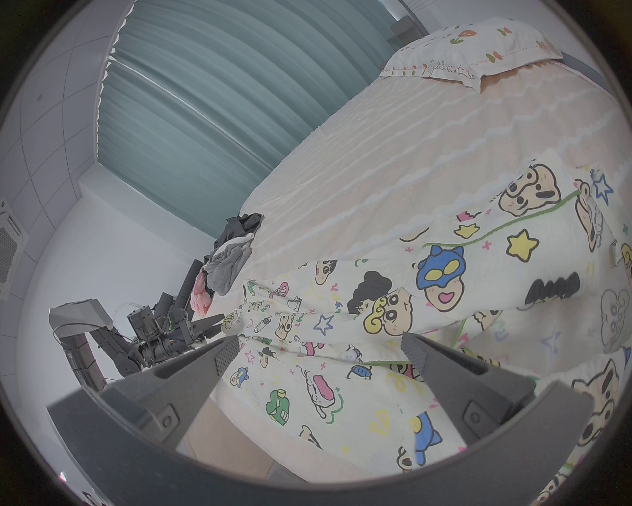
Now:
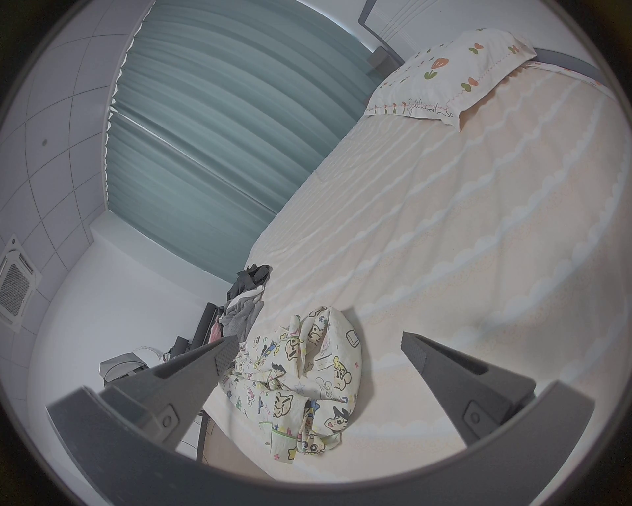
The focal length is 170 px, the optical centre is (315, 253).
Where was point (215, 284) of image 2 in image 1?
[204, 240]
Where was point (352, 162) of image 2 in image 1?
[363, 115]
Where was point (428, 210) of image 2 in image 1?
[446, 149]
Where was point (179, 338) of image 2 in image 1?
[163, 294]
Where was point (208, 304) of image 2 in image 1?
[195, 261]
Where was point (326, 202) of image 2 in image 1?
[330, 151]
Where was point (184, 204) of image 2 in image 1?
[177, 155]
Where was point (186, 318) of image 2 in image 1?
[172, 275]
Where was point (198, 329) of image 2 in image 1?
[184, 285]
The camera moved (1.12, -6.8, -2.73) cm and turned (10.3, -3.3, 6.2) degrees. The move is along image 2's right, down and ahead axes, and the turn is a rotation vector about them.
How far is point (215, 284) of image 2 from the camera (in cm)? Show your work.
Match in image 1: (204, 240)
Lens distortion: too large to triangulate
Depth by eye ≈ 249.9 cm
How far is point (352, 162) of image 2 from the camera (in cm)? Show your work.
Match in image 1: (363, 115)
Lens distortion: too large to triangulate
Depth by eye ≈ 58.8 cm
